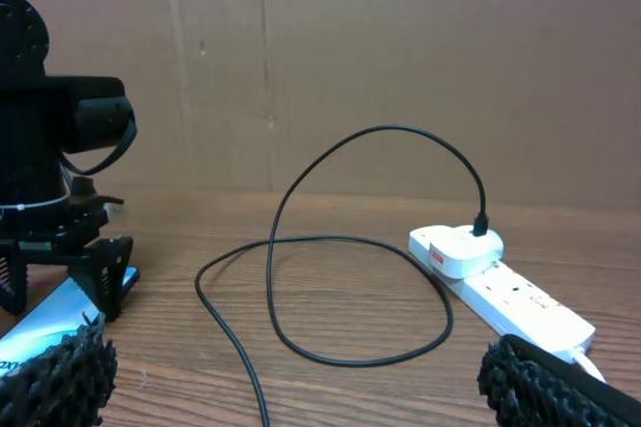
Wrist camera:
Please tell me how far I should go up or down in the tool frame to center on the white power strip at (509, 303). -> 143 mm down.
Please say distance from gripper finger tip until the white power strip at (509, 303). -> About 306 mm.
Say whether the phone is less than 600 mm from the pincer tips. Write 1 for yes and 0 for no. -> 1
